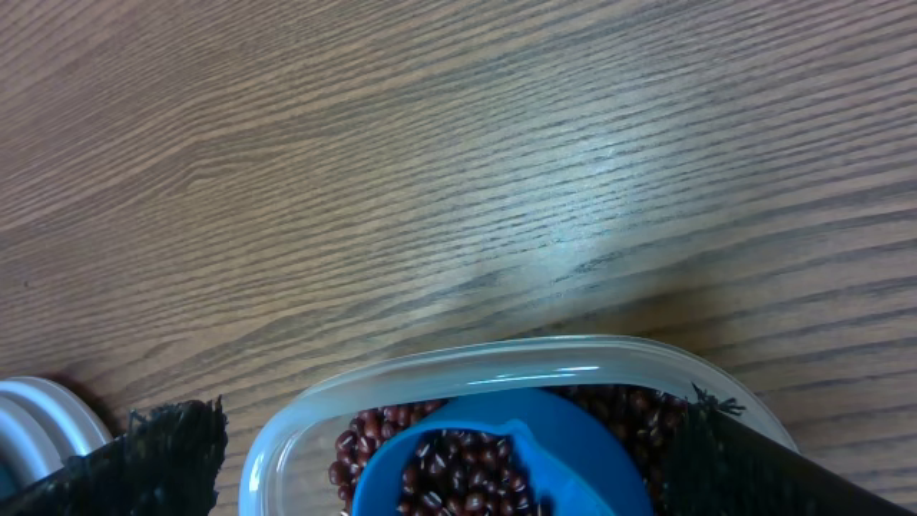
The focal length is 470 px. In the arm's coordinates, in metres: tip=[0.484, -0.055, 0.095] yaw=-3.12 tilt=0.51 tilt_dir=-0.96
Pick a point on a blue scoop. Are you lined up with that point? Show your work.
Blue scoop: at (573, 445)
Where the gripper would land: (487, 388)
Offset right in the picture ≈ 0.022 m
Offset up in the picture ≈ -0.012 m
Picture right, in the arm's axes = (cos(yaw), sin(yaw)) = (cos(-3.12), sin(-3.12)) = (-1.000, -0.022)
Picture up, in the arm's axes = (-sin(yaw), cos(yaw)) = (0.022, -1.000)
Move = offset right × picture right + offset up × picture up = 0.022 × (-1.000, -0.022) + (-0.012) × (0.022, -1.000) = (-0.022, 0.012) m
Goal = tip + move = (0.484, -0.055) + (-0.022, 0.012) = (0.462, -0.043) m
Length of the move = √((-0.022)² + 0.012²) = 0.025 m
Lined up (within 0.02 m)? 0.025 ≥ 0.02, so no
